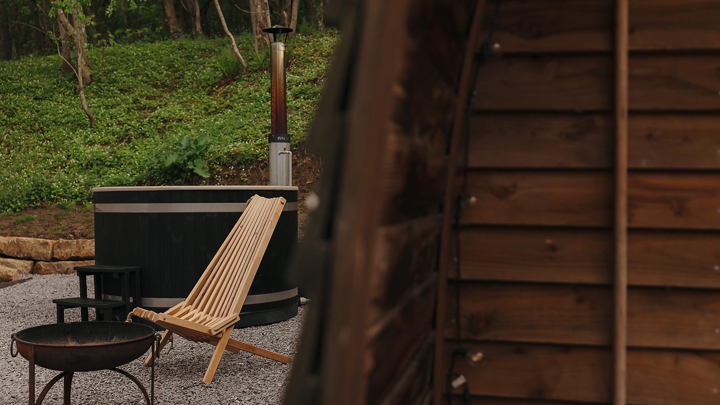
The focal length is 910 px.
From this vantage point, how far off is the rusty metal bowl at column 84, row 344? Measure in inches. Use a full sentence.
Along the camera's viewing axis, the rusty metal bowl at column 84, row 344 is 187.6 inches out.
